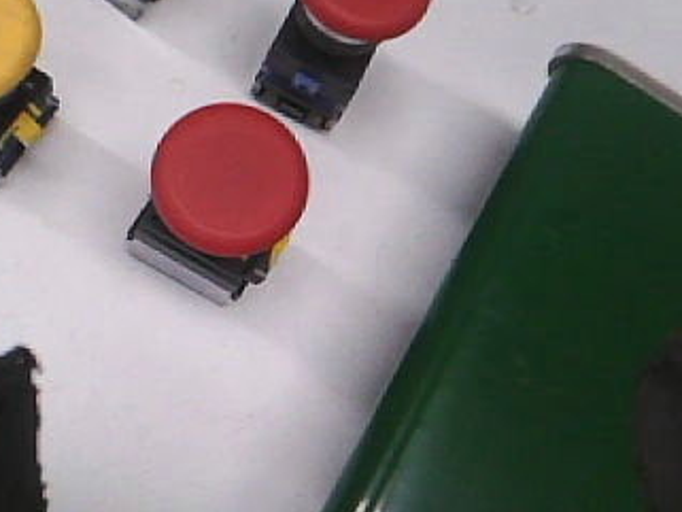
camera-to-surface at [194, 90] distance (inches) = 13
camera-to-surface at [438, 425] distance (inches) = 10
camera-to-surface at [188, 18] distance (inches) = 13
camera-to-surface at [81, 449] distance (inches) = 12
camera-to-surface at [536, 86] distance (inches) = 14
